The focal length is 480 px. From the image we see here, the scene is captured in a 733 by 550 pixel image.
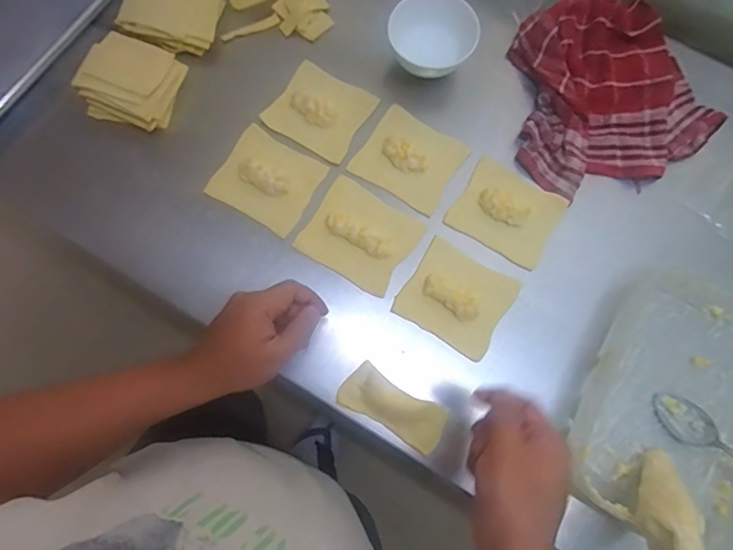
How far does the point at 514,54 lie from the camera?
589mm

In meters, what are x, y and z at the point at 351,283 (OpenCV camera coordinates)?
(-0.018, 0.009, 0.521)

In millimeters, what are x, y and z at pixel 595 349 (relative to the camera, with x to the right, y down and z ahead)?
(242, 79, 521)

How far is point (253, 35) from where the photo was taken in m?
0.590

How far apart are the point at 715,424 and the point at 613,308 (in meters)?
0.150

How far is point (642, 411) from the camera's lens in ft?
1.672

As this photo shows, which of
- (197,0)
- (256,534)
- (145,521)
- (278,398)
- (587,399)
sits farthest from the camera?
(278,398)

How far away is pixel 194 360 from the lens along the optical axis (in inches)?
15.79

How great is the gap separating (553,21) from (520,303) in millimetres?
338

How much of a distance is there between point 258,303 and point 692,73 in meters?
0.583

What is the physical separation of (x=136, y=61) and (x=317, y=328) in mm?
355

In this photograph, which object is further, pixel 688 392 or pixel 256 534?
pixel 688 392

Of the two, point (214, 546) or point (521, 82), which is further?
point (521, 82)

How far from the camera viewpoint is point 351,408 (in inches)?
19.28

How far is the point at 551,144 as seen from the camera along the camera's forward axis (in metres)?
0.560

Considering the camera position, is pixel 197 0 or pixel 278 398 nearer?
pixel 197 0

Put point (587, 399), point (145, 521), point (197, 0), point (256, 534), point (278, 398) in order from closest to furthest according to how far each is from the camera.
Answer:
point (145, 521) → point (256, 534) → point (587, 399) → point (197, 0) → point (278, 398)

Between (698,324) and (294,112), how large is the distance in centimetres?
50.3

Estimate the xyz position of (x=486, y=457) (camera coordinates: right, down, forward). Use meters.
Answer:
(0.088, 0.135, 0.357)

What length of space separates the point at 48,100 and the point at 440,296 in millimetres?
527

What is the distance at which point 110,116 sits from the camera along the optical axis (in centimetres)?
54.1

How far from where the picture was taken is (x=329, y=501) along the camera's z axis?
44.9 centimetres

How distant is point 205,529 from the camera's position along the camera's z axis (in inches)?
12.30
